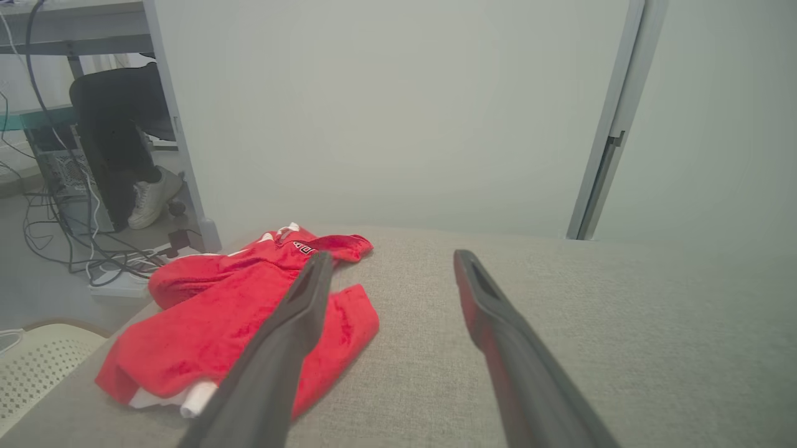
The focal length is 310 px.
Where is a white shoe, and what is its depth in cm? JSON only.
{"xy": [153, 193], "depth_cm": 133.6}
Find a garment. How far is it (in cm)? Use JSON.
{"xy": [216, 291], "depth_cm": 29.6}
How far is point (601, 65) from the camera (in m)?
0.62
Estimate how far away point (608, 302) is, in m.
0.32
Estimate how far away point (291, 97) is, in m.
0.70
